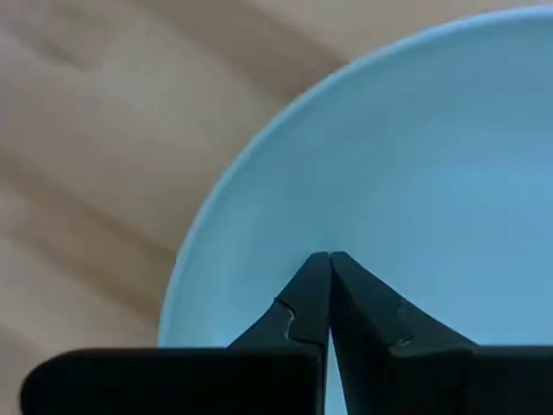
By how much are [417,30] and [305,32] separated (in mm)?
27

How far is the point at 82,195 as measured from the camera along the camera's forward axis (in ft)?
0.360

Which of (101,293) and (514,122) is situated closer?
(514,122)

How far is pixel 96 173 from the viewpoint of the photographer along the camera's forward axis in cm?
10.8

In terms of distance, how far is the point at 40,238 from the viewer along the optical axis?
4.51 inches

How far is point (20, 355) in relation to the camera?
0.405ft

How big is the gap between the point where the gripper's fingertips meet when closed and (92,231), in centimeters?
7.2

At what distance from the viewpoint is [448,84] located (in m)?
0.091

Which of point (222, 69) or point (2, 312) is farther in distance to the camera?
point (2, 312)

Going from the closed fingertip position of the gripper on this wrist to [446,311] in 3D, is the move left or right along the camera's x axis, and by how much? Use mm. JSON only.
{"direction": "right", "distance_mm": 32}

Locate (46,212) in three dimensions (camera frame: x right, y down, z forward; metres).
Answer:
(-0.066, 0.001, 0.113)

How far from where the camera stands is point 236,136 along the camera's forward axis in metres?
0.100

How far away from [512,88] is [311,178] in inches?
2.21

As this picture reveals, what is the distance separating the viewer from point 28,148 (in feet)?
0.359

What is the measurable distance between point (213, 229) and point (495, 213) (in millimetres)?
79

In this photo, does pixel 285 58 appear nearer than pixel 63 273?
Yes

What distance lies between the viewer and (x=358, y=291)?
0.257 feet

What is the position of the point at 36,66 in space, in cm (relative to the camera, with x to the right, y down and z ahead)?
(-6.4, -3.8, 10.4)

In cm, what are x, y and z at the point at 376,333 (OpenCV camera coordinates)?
(1.7, 2.1, 6.2)

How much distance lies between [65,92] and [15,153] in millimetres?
24

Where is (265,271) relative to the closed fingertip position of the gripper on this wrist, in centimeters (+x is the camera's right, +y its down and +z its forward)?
(-2.1, 0.1, 0.1)

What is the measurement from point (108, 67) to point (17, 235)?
2.26 inches

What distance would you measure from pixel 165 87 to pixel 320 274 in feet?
0.207

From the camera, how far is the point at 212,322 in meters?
0.112
